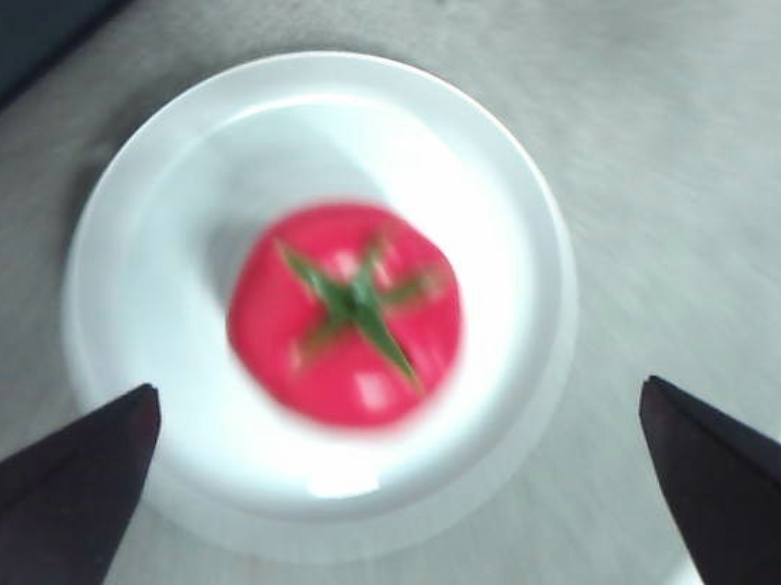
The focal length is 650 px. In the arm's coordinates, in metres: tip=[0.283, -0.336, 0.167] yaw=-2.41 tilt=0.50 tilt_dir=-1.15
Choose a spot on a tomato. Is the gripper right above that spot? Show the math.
Tomato: pixel (346, 319)
Spot straight below the gripper: (362, 366)
Gap right in the image ≈ -0.005 m
Gap up in the image ≈ 0.015 m
Image right, in the arm's axes = (cos(yaw), sin(yaw)) = (cos(-2.41), sin(-2.41)) = (-0.744, -0.668)
Image up, in the arm's axes = (-sin(yaw), cos(yaw)) = (0.668, -0.744)
Move = gap right × image right + gap up × image up = -0.005 × (-0.744, -0.668) + 0.015 × (0.668, -0.744) = (0.014, -0.008) m
Target = tip + move = (0.283, -0.336) + (0.014, -0.008) = (0.297, -0.344) m
Distance to move = √(0.014² + (-0.008)²) = 0.016 m
Lined up (within 0.02 m)? 0.016 < 0.02, so yes
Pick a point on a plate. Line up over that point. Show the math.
Plate: pixel (285, 132)
Spot straight below the gripper: (362, 366)
Gap right in the image ≈ -0.025 m
Gap up in the image ≈ 0.087 m
Image right, in the arm's axes = (cos(yaw), sin(yaw)) = (cos(-2.41), sin(-2.41)) = (-0.744, -0.668)
Image up, in the arm's axes = (-sin(yaw), cos(yaw)) = (0.668, -0.744)
Move = gap right × image right + gap up × image up = -0.025 × (-0.744, -0.668) + 0.087 × (0.668, -0.744) = (0.077, -0.048) m
Target = tip + move = (0.283, -0.336) + (0.077, -0.048) = (0.360, -0.384) m
Distance to move = √(0.077² + (-0.048)²) = 0.091 m
Lined up already (within 0.02 m)? 0.091 ≥ 0.02, so no
